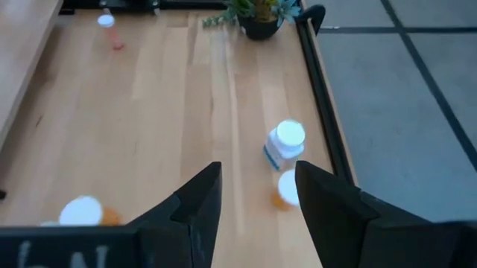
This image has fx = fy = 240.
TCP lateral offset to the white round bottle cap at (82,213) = left by 19.2 cm
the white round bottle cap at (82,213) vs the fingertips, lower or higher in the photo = lower
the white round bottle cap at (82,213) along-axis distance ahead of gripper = 13.1 cm
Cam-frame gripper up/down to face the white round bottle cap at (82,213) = down
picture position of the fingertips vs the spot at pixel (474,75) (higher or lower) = lower
